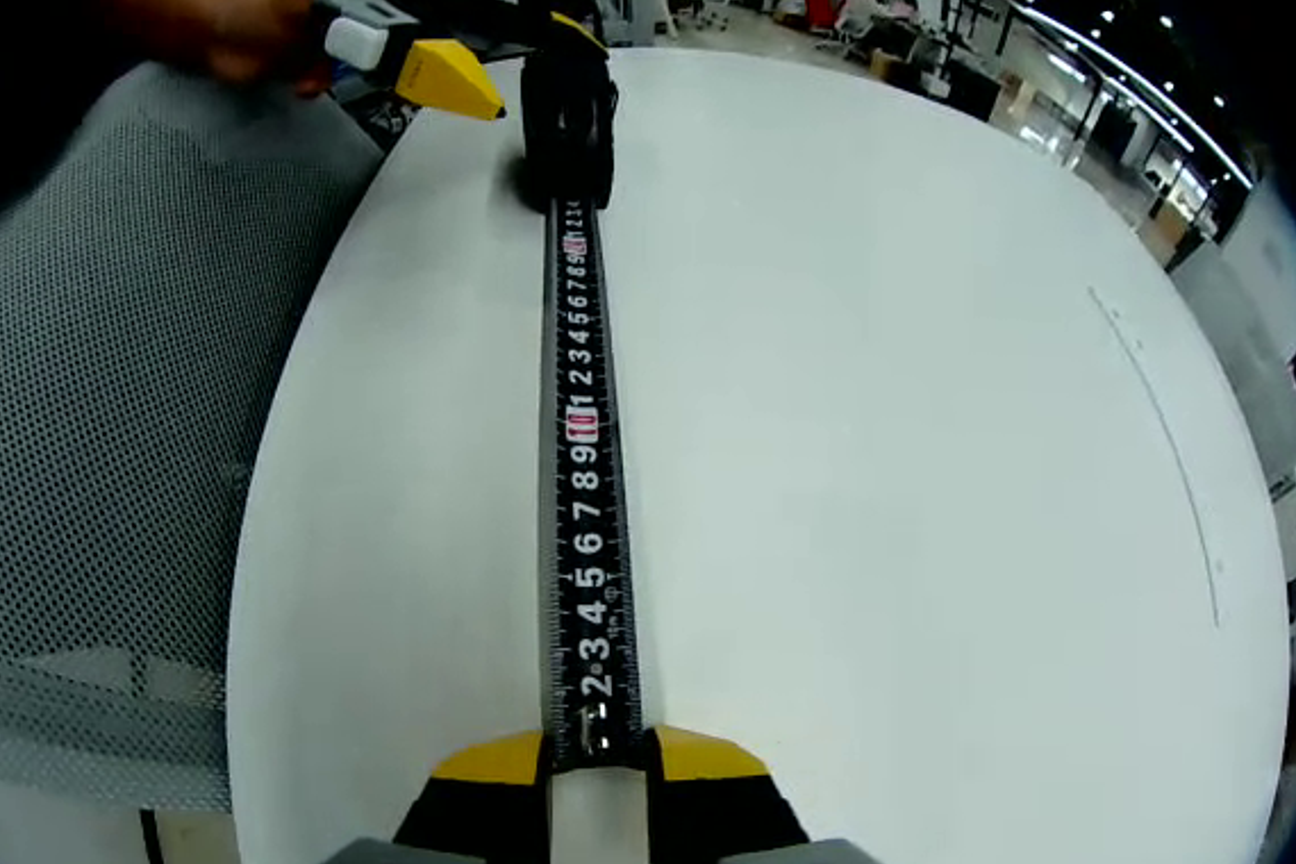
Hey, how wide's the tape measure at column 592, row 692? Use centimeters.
2.3
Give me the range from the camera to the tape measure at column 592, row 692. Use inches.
4.6
